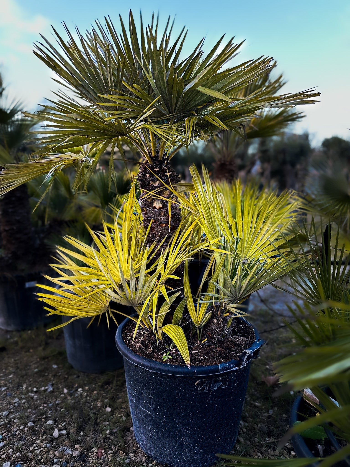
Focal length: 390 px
Operator: real length of the palm trunk located at (161, 209) in metres? Number only.
Robot: 0.57
Operator: Which of the palm trunk located at (161, 209) or the black nursery pot in background located at (93, 345) is the shorter distance from the camera?
Robot: palm trunk
Operator: Quick one: depth of the pot rim located at (185, 369) in metres? Number only.
Robot: 1.25
Operator: Any idea how wide the black nursery pot in background located at (93, 345) is in metres? Number only.
Robot: 0.41
Operator: How long is it, the pot rim located at (185, 369) in metres? Number only.
Robot: 0.44
